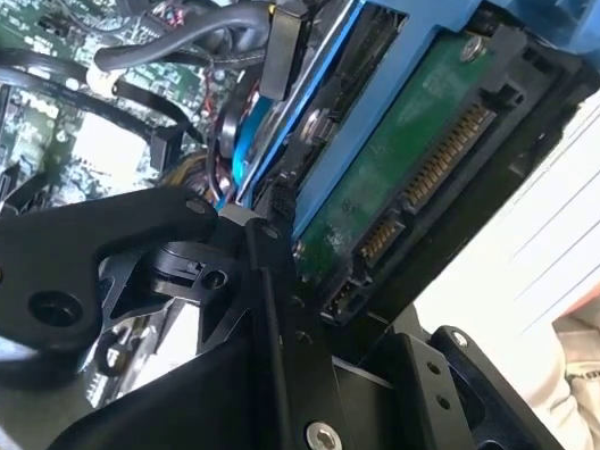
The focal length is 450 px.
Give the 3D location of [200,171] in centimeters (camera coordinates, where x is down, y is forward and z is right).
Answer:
(-3.4, 28.3, -6.3)

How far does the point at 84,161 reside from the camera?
33.7cm

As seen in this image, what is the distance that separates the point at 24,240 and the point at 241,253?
4.7 cm

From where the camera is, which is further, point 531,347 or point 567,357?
point 567,357

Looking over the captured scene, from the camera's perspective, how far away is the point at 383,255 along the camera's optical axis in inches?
4.03

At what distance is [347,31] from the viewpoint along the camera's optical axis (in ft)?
0.56

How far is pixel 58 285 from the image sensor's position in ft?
0.22

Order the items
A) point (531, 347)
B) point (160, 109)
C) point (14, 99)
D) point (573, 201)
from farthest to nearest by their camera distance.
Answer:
point (531, 347), point (573, 201), point (14, 99), point (160, 109)

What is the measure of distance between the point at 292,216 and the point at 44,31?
10.29 inches

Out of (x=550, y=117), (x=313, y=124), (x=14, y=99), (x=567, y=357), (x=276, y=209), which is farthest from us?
(x=567, y=357)

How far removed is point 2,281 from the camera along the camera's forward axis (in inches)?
2.48

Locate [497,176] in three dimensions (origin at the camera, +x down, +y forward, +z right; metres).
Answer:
(-0.009, 0.089, 0.039)

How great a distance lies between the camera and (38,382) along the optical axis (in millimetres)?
61

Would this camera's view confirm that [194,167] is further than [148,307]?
Yes

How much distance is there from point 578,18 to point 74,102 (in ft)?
0.56

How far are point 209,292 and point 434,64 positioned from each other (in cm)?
7.5

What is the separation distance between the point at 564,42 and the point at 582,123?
329 mm

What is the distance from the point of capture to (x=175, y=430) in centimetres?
6.1

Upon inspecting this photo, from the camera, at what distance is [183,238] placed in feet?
0.32

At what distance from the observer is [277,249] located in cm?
10.8

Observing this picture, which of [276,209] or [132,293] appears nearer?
[132,293]

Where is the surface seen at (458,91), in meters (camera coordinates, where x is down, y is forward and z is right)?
(-0.028, 0.095, 0.033)

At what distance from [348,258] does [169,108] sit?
0.14 m
